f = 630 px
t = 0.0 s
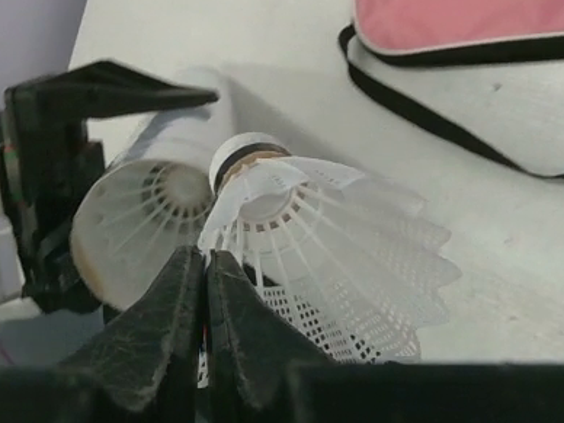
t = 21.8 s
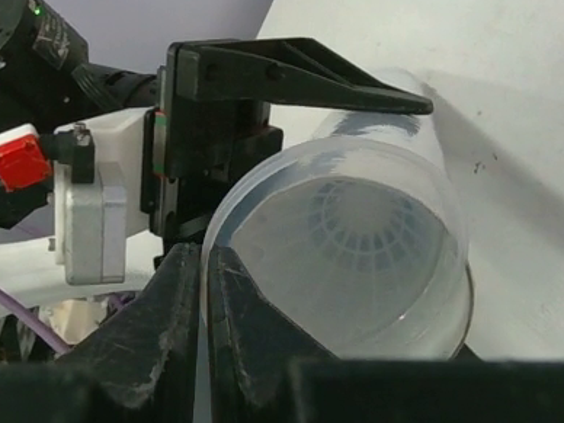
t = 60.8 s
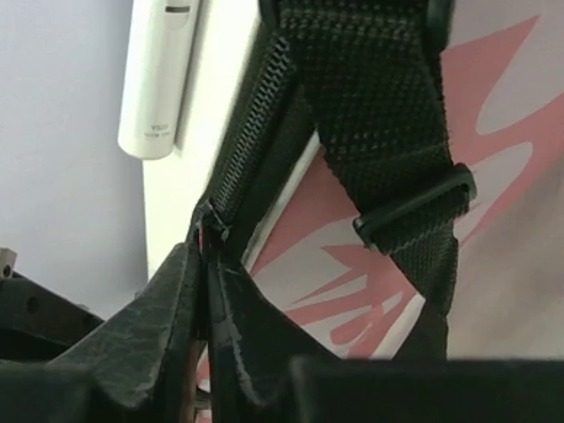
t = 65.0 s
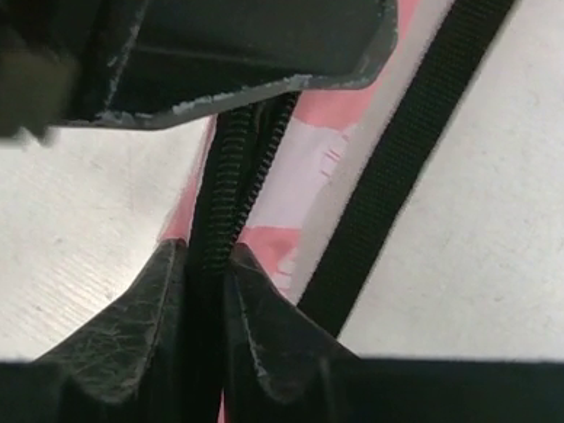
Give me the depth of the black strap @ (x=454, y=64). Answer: Approx. 30.6 centimetres
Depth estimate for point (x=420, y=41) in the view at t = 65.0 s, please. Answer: Approx. 30.5 centimetres
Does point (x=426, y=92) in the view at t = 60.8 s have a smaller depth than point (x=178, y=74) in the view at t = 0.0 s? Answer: Yep
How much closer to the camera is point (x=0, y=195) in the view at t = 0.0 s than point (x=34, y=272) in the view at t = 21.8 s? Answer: 22.3 centimetres
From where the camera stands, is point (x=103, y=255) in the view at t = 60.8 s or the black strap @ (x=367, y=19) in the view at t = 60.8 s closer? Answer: The black strap @ (x=367, y=19) in the view at t = 60.8 s
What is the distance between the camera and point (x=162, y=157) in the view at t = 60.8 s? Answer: Approx. 72.2 centimetres
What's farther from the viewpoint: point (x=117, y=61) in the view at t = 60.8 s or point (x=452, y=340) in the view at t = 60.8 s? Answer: Point (x=117, y=61) in the view at t = 60.8 s
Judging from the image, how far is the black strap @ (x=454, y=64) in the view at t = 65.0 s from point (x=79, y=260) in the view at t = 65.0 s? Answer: Approx. 20.4 centimetres
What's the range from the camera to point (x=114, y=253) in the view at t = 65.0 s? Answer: Approx. 30.5 centimetres
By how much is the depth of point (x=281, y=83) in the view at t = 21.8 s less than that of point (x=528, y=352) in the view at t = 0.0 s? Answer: 16.7 centimetres
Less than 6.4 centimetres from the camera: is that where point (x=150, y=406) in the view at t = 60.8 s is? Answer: Yep
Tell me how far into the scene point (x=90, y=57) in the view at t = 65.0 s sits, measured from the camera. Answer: Approx. 6.5 centimetres
